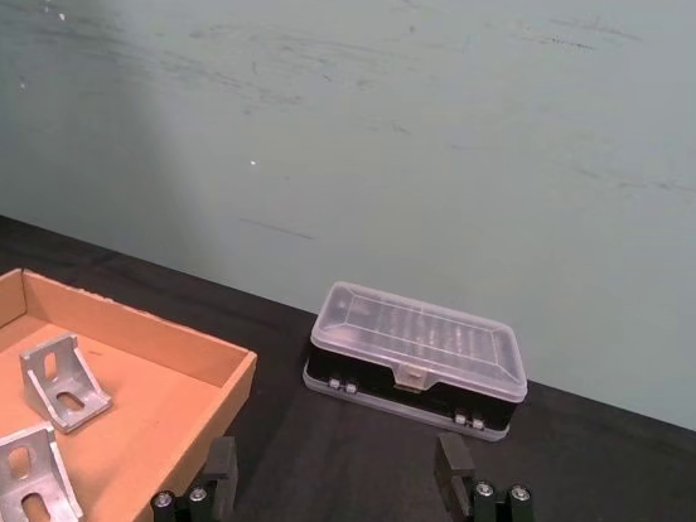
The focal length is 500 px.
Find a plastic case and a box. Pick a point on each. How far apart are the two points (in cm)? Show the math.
Plastic case: pixel (405, 357), depth ≈ 35.5 cm
Box: pixel (178, 382), depth ≈ 35.7 cm
Difference across the image ≈ 16.4 cm
Depth difference = 35.7 − 35.5 = 0.2 cm
Total distance = √(difference across the image² + depth difference²) = √(16.4² + 0.2²) = 16.4 cm
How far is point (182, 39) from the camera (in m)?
0.676
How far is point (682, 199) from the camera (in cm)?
56.6
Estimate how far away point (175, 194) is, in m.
0.785
